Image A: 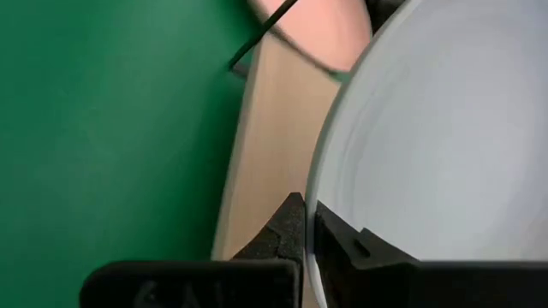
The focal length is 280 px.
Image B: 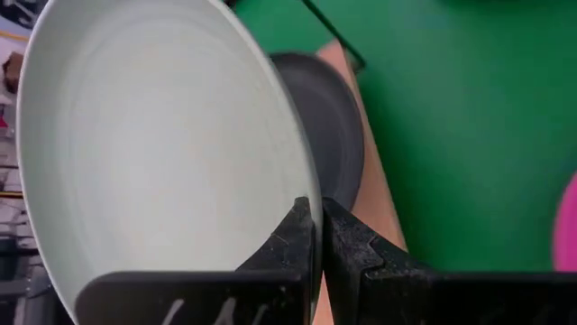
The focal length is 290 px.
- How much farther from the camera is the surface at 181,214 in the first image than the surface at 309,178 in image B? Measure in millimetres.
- 85 mm
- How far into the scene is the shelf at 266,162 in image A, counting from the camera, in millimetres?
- 170 mm
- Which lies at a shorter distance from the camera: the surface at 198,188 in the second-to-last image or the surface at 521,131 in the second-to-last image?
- the surface at 521,131 in the second-to-last image
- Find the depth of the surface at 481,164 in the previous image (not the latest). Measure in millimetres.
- 138 mm
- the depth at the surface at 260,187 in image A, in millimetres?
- 163 mm
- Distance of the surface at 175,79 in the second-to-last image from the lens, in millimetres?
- 197 mm
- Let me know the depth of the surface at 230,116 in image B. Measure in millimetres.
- 127 mm
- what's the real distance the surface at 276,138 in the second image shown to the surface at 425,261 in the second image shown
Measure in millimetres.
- 171 mm
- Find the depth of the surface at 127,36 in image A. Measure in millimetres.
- 183 mm
